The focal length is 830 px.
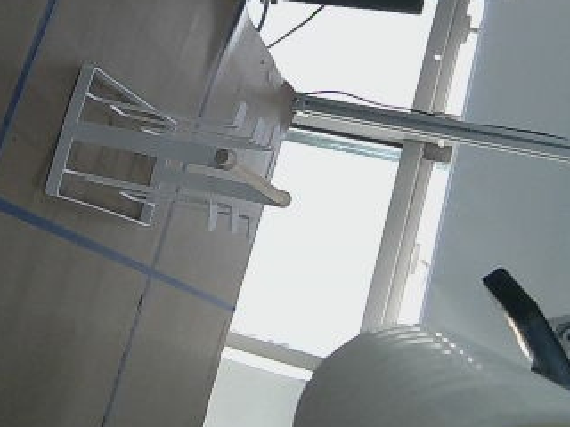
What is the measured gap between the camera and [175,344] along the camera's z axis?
1.206m

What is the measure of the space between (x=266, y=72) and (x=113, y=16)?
525 mm

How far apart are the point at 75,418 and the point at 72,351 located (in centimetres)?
9.5

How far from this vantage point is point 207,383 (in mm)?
1381

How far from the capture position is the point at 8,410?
31.85 inches

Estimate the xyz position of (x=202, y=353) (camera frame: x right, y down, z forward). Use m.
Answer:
(-0.131, 0.219, 1.328)

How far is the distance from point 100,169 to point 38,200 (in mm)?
112

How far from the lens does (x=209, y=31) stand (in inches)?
42.10

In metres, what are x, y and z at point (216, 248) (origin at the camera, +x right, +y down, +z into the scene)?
(-0.106, 0.053, 1.285)

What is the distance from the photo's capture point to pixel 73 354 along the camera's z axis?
2.996 feet

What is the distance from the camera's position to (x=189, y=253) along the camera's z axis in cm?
118.2

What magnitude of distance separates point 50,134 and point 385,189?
223.2cm

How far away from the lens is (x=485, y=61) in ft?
9.084

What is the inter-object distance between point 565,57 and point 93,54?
221.9 centimetres

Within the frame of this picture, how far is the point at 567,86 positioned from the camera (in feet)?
8.823

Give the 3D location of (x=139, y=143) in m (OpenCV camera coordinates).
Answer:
(-0.135, -0.065, 0.761)

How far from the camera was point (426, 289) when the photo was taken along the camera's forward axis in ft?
8.675

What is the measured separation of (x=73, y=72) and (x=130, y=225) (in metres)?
0.248
